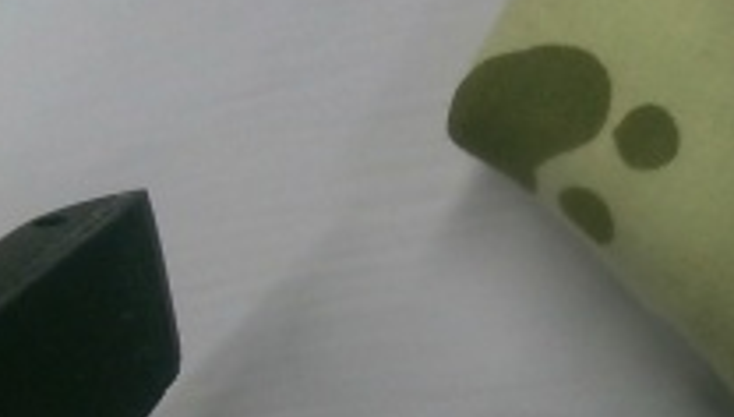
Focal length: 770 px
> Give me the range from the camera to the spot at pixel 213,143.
0.130 meters
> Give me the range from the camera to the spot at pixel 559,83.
0.088 meters
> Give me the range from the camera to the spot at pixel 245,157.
0.128 meters
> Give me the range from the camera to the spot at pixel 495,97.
0.092 meters
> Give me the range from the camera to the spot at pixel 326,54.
0.132 meters
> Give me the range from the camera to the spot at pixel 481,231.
0.116 meters
